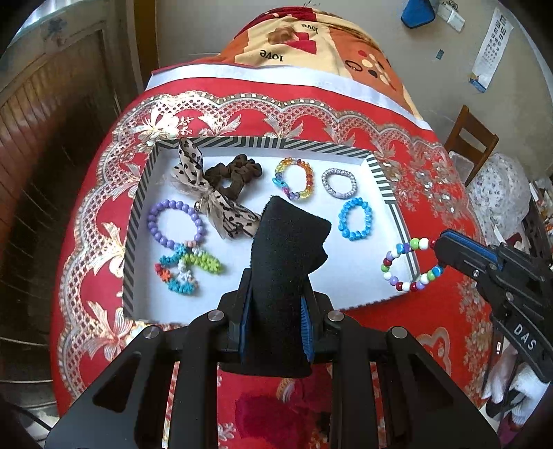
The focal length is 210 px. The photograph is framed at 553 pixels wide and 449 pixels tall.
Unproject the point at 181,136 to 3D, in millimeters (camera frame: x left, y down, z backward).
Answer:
(150, -146, -303)

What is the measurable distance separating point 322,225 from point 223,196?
0.136m

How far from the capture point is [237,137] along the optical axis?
26.7 cm

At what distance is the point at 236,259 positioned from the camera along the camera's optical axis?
0.226m

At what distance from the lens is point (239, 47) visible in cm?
37.0

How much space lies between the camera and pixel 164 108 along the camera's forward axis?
0.984ft

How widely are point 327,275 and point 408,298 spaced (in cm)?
13.2

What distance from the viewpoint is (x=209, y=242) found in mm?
229

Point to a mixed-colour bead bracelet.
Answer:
[410, 264]

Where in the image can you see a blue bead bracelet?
[355,218]

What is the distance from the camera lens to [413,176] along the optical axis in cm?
36.7

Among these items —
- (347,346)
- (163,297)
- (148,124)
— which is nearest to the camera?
(347,346)

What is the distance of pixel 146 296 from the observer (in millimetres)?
183

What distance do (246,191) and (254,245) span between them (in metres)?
0.171

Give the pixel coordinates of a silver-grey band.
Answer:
[339, 183]

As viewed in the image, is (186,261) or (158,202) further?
(158,202)

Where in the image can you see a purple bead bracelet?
(175, 223)

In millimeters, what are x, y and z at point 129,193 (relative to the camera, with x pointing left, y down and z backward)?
(197, -45, -240)

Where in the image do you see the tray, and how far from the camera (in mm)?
[263, 142], 280 mm

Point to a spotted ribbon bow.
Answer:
[211,199]

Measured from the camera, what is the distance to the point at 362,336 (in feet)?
0.219

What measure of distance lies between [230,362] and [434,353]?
1.047ft

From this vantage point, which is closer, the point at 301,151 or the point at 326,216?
the point at 326,216
